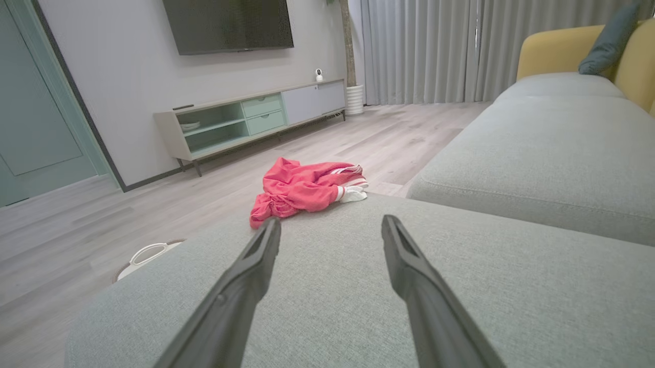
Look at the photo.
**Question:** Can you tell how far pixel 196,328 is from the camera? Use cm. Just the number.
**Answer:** 6

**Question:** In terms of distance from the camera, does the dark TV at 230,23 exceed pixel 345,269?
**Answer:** Yep

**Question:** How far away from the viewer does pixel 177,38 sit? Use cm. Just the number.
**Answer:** 189

